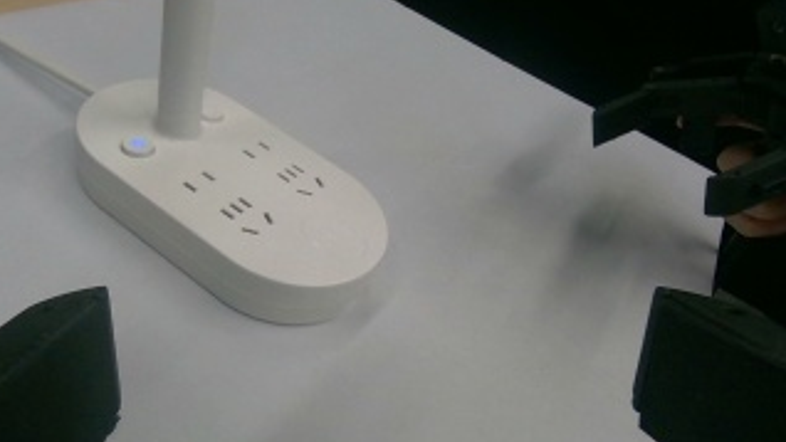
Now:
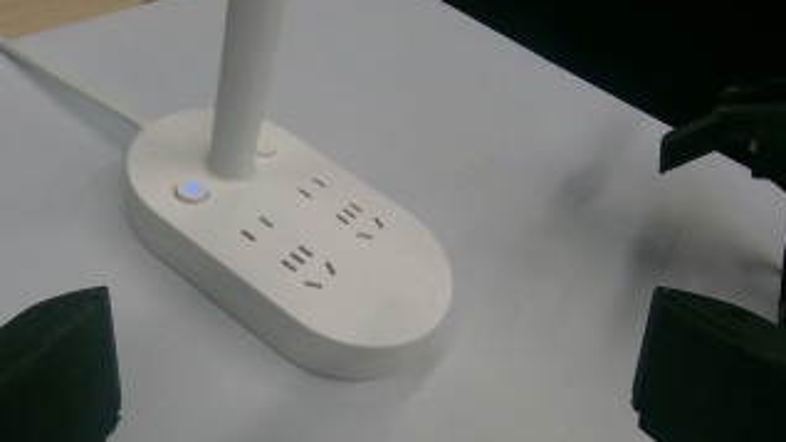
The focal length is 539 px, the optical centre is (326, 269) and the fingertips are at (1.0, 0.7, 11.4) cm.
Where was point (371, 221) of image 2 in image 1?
[312, 180]
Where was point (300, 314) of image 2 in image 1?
[236, 256]
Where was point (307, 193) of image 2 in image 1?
[251, 154]
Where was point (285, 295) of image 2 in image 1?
[223, 239]
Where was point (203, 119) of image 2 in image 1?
[151, 87]
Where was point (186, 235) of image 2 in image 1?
[130, 185]
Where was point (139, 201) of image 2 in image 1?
[86, 154]
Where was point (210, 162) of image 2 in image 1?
[157, 123]
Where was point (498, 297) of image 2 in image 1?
[439, 260]
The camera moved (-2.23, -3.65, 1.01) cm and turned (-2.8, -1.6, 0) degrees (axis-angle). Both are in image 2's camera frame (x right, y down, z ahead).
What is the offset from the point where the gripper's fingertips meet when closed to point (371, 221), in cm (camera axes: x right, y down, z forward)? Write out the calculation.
Same point in image 1: (312, 180)
Lens distortion: small
Without the rotation = (312, 180) rotated by (2.8, 1.6, 0) degrees = (327, 153)
Parallax in y = 153 − 221 = -68 px
Pixels from centre = 153 − 269 = -116 px
Depth = (focal length × move down − pixels from centre × move ahead) / parallax = (539 × (-3.65) − (-116) × 1.01) / (-68) = (-1967.35 − (-117.16)) / (-68) = -1850.19 / (-68) = 27.2 cm
Right of the camera = (x − centre x) × depth / focal length = (371 − 326) × 27.2 / 539 = 2.3 cm
Down from the camera = (y − centre y) × depth / focal length = (221 − 269) × 27.2 / 539 = -2.4 cm
Offset = (right, down, depth) − fingertips = (2.3, -2.4, 27.2) − (1.0, 0.7, 11.4) = (1.3, -3.1, 15.8) cm
Would the fingertips close on that exact spot? no
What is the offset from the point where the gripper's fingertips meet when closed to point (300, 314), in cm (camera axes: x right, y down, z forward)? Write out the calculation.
Same point in image 1: (236, 256)
Lens distortion: small
Without the rotation = (236, 256) rotated by (2.8, 1.6, 0) degrees = (251, 230)
Parallax in y = 230 − 314 = -84 px
Pixels from centre = 230 − 269 = -39 px
Depth = (focal length × move down − pixels from centre × move ahead) / parallax = (539 × (-3.65) − (-39) × 1.01) / (-84) = (-1967.35 − (-39.39)) / (-84) = -1927.96 / (-84) = 23.0 cm
Right of the camera = (x − centre x) × depth / focal length = (300 − 326) × 23.0 / 539 = -1.1 cm
Down from the camera = (y − centre y) × depth / focal length = (314 − 269) × 23.0 / 539 = 1.9 cm
Offset = (right, down, depth) − fingertips = (-1.1, 1.9, 23.0) − (1.0, 0.7, 11.4) = (-2.1, 1.2, 11.6) cm
Would the fingertips close on that exact spot? no
